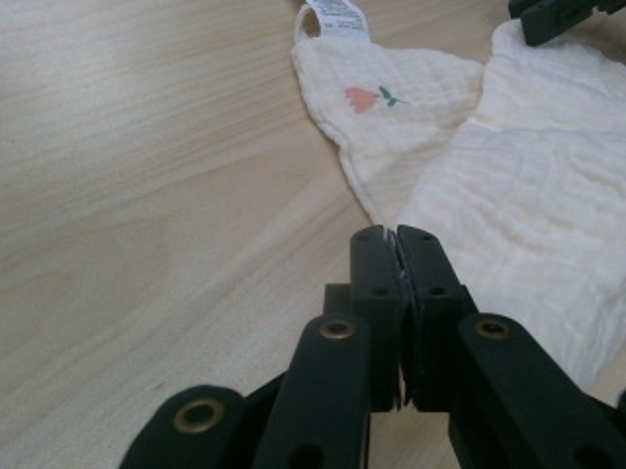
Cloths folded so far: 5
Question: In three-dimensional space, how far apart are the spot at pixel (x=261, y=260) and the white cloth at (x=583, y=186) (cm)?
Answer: 13.5 cm

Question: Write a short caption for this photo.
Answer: A black robot gripper reaches over a pale wooden surface beside a white cloth.

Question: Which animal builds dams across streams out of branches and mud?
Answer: Beavers build dams out of branches and mud.

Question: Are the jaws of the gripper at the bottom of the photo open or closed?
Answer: Closed

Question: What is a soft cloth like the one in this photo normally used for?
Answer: It is normally used for wiping or drying things, such as hands or faces.

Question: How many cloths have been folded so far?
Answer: So far, 5 cloths have been folded.

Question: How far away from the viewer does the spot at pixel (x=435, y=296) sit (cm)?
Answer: 7.5 cm

